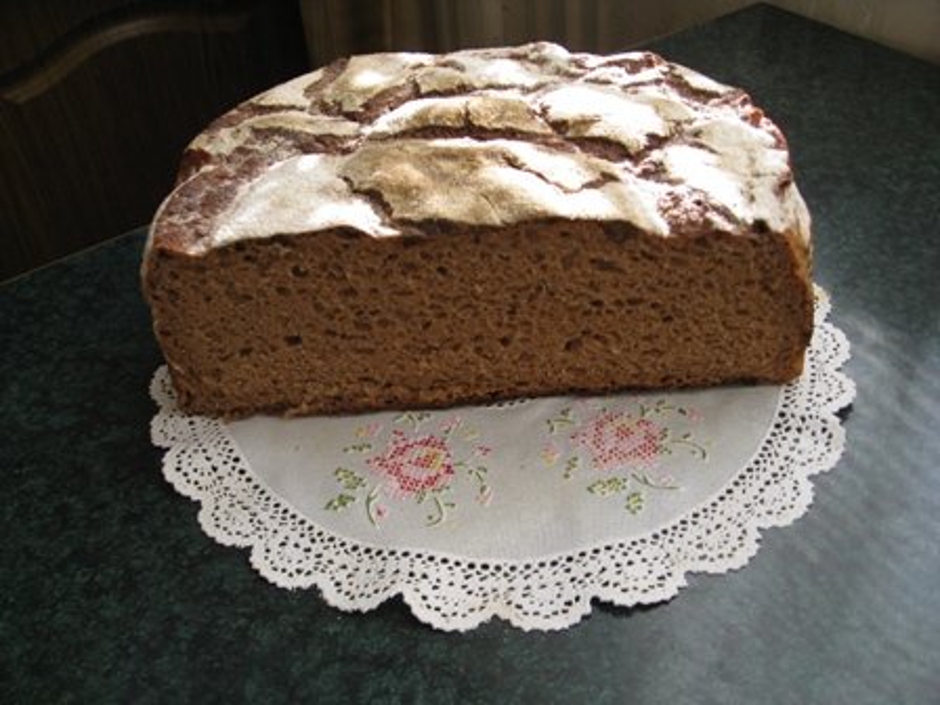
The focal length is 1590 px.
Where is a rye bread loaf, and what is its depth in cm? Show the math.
Position in the image: (477, 240)
Edge pixels: (143, 265), (804, 215)
Span in the image = √((804 - 143)² + (265 - 215)²) = 663 px
Actual span ≈ 26.8 cm
Distance from the camera = focal length · actual span / span in the image = 1590 · 26.8 / 663 = 64.3 cm
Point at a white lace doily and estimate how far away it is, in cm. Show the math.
Position in the image: (517, 494)
Edge pixels: (202, 519), (838, 456)
Span in the image = √((838 - 202)² + (519 - 456)²) = 639 px
Actual span ≈ 24.7 cm
Distance from the camera = focal length · actual span / span in the image = 1590 · 24.7 / 639 = 61.5 cm
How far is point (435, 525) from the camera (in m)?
0.606
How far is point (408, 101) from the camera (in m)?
0.696
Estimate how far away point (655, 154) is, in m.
0.652
